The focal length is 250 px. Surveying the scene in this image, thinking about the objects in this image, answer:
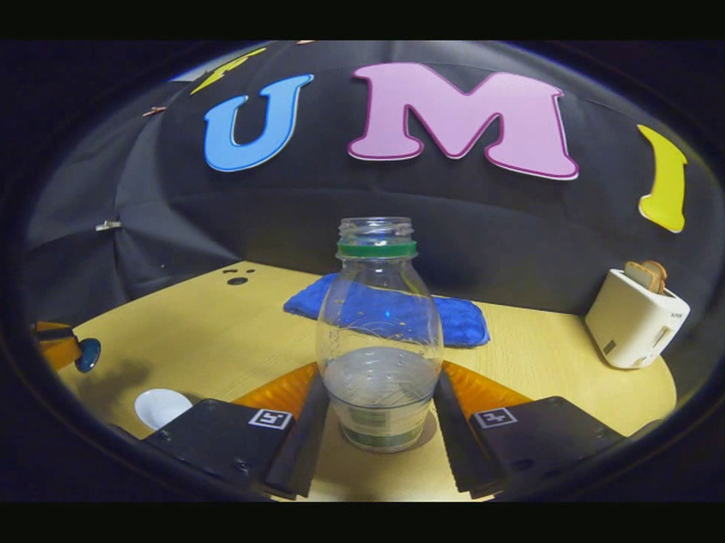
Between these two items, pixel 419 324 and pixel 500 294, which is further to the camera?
pixel 500 294

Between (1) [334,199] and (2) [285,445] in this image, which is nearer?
(2) [285,445]

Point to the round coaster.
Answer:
(425, 437)

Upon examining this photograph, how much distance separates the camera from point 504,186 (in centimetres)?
37.0

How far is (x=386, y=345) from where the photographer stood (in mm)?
97

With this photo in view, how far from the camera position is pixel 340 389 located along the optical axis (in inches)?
3.93

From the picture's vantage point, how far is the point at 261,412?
72mm

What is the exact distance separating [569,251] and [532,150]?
0.232 m

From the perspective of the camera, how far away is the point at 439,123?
35.1cm

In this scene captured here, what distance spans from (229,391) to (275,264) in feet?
1.489

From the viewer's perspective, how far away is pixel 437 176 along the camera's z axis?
407 mm

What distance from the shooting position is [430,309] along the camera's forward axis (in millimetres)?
104

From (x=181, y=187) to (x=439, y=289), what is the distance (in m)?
0.788

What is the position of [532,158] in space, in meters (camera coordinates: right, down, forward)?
(0.292, -0.238, 0.322)

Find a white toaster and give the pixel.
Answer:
[635,316]

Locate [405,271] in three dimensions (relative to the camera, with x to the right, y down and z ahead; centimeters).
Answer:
(1.8, -0.1, 10.3)

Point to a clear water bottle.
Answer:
[379,316]

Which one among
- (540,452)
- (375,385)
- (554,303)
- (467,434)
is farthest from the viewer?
(554,303)

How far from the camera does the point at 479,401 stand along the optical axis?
8.3 centimetres

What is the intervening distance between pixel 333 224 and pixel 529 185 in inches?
15.72

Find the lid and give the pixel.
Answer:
(86, 354)
